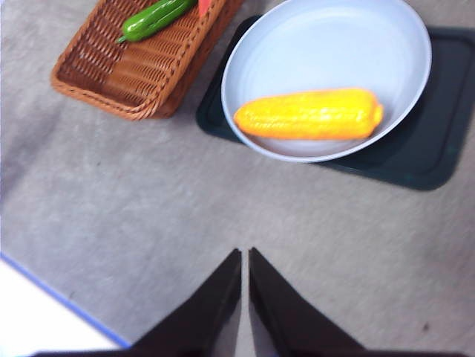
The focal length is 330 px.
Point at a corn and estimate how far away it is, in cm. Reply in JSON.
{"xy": [349, 113], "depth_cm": 28.3}
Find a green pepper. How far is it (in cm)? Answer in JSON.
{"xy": [157, 16], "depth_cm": 45.9}
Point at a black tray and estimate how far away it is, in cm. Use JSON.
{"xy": [416, 156], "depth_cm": 29.5}
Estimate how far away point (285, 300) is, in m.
0.082
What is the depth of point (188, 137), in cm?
39.8
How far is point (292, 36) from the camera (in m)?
0.384
